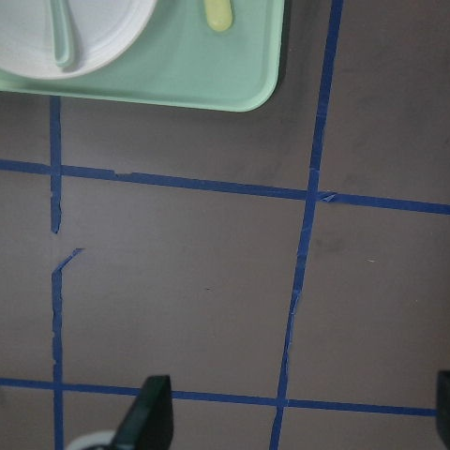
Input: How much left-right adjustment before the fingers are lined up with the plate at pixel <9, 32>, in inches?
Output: left 9.4 inches
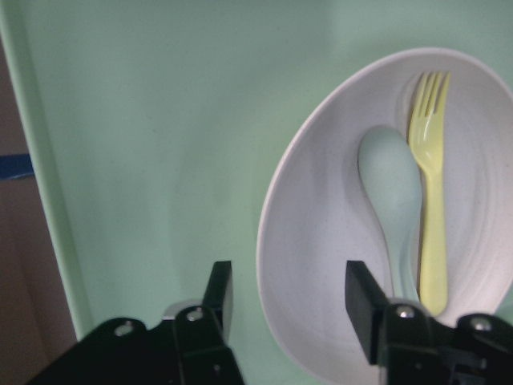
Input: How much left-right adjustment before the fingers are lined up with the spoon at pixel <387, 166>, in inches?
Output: right 2.1 inches
